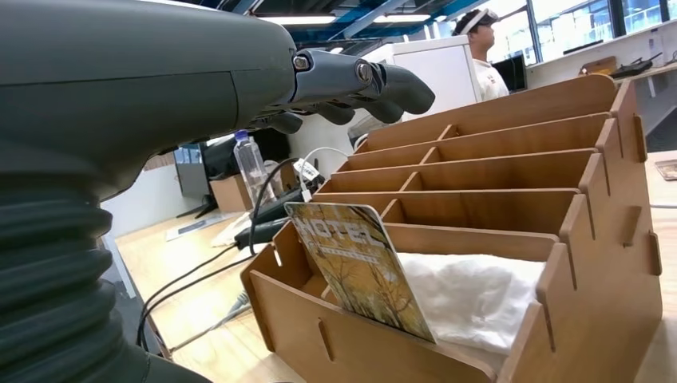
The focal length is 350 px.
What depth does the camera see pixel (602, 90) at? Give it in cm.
Looks like 17.7 centimeters.
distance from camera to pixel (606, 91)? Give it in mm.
176 millimeters from the camera.
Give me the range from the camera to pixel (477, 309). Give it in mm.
Its depth is about 135 millimeters.
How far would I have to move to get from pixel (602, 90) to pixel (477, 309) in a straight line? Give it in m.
0.136 meters or so.
